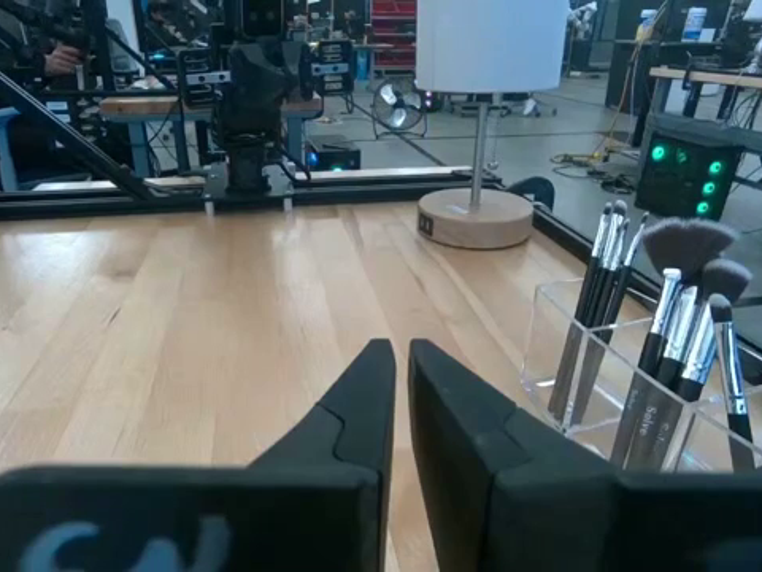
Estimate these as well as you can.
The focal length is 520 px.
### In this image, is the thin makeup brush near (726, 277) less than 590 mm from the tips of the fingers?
Yes.

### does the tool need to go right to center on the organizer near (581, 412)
Yes.

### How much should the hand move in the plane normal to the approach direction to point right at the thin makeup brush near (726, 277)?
Right by 19.2 cm; down by 3.6 cm.

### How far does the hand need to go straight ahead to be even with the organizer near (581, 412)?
16.0 cm.

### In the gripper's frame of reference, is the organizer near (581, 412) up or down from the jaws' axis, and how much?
Down by 11.8 cm.

